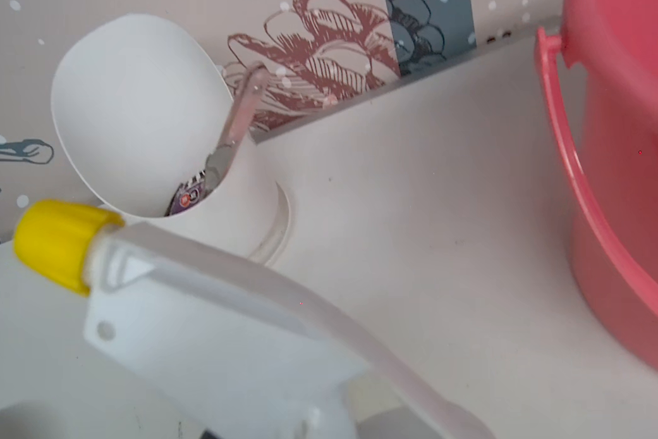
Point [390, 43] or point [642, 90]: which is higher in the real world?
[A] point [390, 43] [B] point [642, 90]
[B]

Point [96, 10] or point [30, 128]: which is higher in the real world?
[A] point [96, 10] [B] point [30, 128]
[A]

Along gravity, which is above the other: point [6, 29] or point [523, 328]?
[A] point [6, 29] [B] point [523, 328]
[A]

